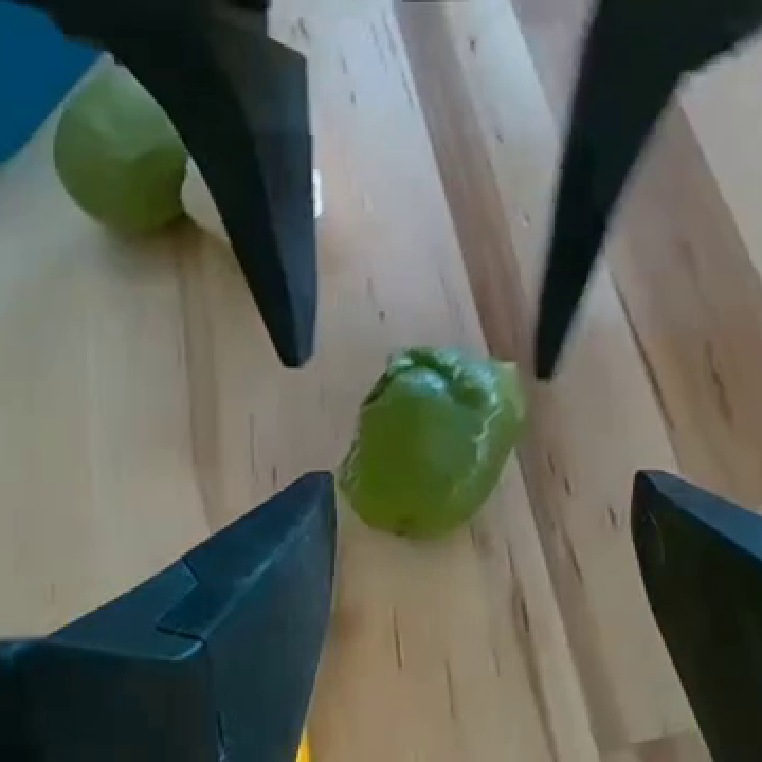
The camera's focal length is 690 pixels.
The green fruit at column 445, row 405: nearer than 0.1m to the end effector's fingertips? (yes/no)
Yes.

